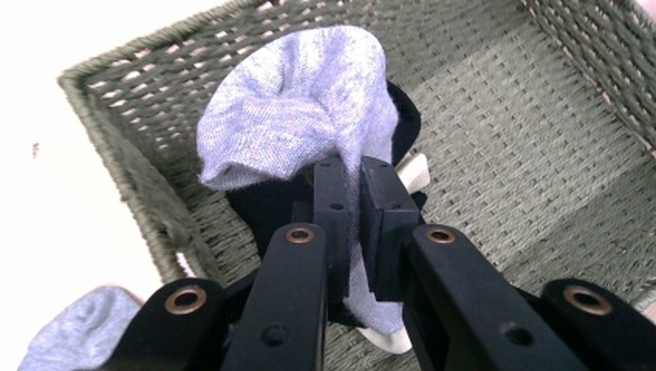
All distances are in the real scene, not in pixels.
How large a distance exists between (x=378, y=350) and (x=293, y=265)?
0.202 m

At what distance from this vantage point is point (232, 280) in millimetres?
241

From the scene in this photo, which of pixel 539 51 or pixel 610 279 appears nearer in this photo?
pixel 610 279

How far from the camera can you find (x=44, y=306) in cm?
23.1

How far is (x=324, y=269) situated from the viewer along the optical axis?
6.6cm

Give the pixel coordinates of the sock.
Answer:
(299, 116)

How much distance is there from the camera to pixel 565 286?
6.2cm

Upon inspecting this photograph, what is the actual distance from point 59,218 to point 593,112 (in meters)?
0.461

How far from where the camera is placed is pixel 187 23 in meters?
0.167

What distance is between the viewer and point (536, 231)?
0.899 ft

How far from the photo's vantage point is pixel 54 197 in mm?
251

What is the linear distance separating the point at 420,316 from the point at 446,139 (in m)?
0.239

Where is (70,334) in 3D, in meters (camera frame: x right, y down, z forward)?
(-0.176, 0.102, 0.228)

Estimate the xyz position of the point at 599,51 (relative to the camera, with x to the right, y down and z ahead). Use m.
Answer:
(0.242, -0.120, 0.297)

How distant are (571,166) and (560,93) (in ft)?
0.239

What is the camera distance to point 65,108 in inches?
10.60

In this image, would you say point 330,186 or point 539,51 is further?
point 539,51

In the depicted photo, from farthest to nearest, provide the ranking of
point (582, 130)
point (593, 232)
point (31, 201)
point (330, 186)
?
1. point (582, 130)
2. point (593, 232)
3. point (31, 201)
4. point (330, 186)
